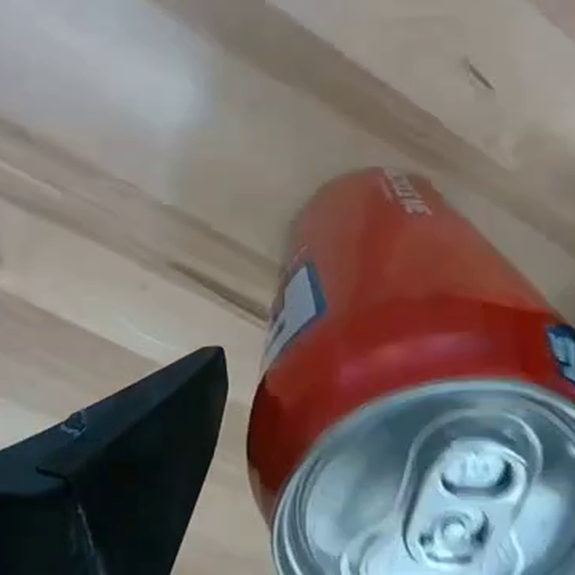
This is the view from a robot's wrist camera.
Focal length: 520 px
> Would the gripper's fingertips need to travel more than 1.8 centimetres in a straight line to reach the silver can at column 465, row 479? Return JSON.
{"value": true}
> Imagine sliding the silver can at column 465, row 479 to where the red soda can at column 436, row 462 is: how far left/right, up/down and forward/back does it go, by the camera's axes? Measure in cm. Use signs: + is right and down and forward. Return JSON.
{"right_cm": -0.5, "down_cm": -0.4, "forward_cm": -0.4}
